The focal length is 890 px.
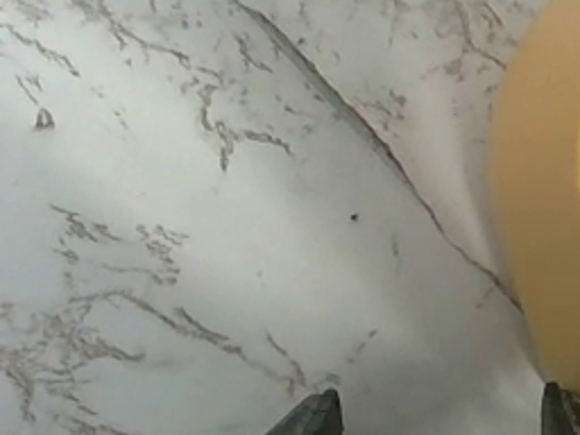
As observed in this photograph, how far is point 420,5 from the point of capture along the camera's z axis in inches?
6.04

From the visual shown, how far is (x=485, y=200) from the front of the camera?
0.514 ft

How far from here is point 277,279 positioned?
0.497ft

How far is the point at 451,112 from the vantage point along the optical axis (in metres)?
0.15

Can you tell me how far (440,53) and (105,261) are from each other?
0.215 feet

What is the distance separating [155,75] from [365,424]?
68 mm

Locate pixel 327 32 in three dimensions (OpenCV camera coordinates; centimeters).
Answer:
(0.7, -3.0, 15.1)

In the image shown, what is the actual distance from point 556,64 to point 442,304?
49 millimetres

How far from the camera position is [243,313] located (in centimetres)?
15.1

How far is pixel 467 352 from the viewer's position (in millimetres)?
157

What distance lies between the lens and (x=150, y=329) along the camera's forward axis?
149mm

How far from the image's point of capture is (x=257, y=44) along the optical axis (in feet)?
0.49

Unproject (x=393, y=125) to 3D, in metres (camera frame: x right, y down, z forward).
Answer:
(0.018, -0.016, 0.153)

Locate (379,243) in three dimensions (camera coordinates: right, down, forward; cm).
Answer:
(1.6, 0.5, 15.4)

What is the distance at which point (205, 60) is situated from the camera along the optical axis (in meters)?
0.15

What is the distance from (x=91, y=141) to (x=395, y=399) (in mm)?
66

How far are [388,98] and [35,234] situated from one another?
0.06 m
